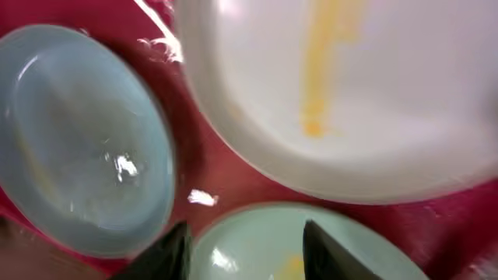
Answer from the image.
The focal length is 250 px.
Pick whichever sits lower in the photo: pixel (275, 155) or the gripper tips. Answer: the gripper tips
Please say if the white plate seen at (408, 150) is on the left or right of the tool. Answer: right
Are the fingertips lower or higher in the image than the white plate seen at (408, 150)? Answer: lower
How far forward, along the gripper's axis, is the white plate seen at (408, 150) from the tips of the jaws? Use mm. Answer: 63
